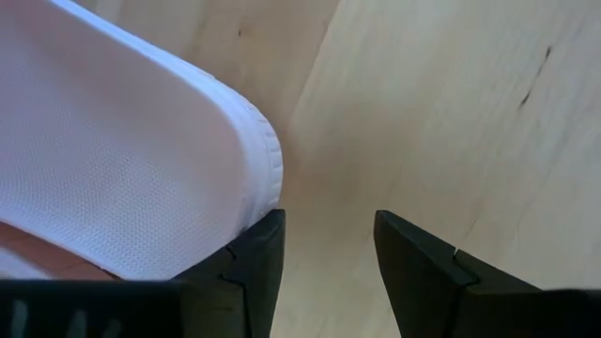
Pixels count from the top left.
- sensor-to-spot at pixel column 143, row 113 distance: 11.9 cm.
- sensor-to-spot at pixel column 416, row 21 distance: 11.1 cm.
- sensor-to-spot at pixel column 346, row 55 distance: 11.6 cm.
